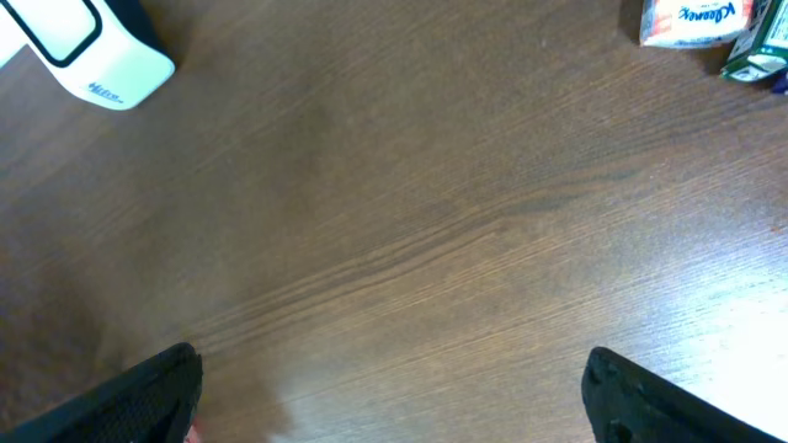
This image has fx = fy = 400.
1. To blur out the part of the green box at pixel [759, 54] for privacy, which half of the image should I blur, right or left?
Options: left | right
right
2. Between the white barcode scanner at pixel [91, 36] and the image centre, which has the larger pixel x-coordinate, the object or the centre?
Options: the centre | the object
the centre
